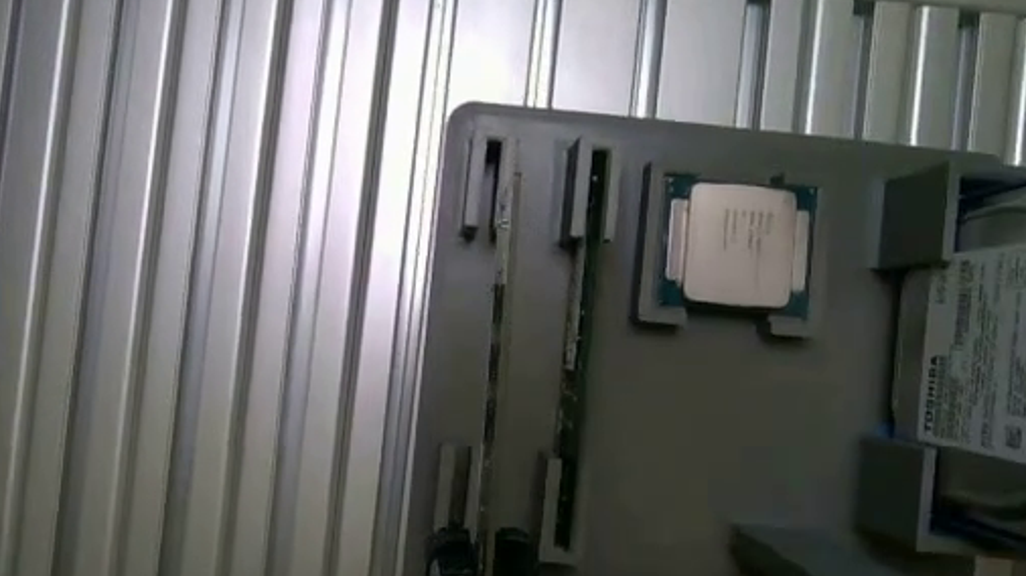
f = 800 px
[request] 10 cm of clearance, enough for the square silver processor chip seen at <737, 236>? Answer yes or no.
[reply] yes
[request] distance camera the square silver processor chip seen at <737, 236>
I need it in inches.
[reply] 10.8 in
